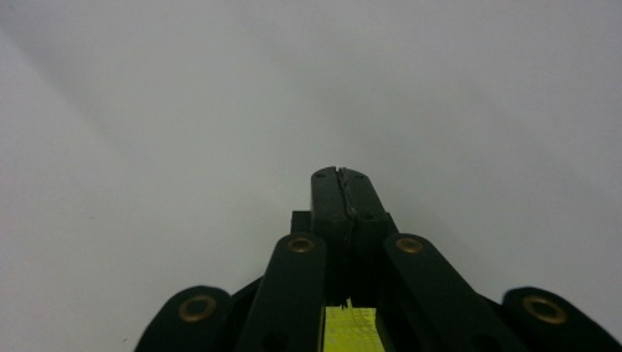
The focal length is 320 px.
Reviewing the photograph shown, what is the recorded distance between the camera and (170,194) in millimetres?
163

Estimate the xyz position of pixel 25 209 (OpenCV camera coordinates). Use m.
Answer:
(-0.147, 0.017, 0.163)

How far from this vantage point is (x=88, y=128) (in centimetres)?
17.1

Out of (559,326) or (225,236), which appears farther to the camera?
(225,236)

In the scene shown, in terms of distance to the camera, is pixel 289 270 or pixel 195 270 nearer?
pixel 289 270

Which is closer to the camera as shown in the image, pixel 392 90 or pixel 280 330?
pixel 280 330

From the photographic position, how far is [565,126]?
16.4cm

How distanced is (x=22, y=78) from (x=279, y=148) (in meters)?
0.152

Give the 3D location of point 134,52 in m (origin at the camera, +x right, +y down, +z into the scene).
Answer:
(-0.100, -0.071, 0.180)

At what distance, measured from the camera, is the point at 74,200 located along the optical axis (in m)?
0.164

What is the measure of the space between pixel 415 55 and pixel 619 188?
0.122 metres

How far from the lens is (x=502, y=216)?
157 mm

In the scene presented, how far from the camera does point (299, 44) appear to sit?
178 mm

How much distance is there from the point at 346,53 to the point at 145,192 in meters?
0.131

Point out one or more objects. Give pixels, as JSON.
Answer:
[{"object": "yellow strip", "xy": [351, 326]}]

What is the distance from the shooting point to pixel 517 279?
0.498 ft

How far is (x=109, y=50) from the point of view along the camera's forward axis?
0.591 ft

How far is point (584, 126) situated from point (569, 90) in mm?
21
